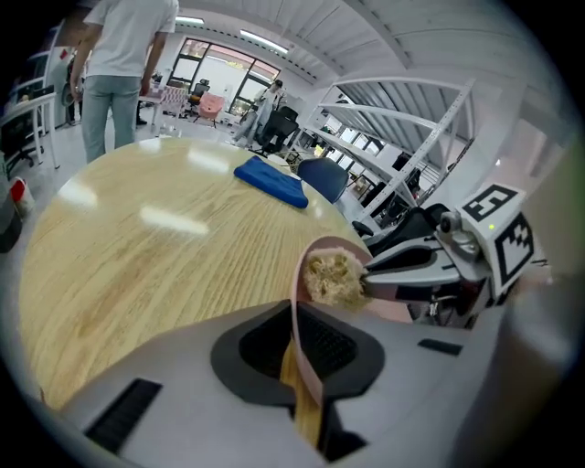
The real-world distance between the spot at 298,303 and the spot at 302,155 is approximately 2128 mm.
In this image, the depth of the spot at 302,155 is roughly 1860 mm.
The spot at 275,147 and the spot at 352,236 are 2594 mm apart.
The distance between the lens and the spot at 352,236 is 355 mm.
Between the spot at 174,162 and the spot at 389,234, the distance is 1267 mm.
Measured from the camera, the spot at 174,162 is 171 mm away.
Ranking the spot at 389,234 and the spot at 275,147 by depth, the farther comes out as the spot at 275,147.
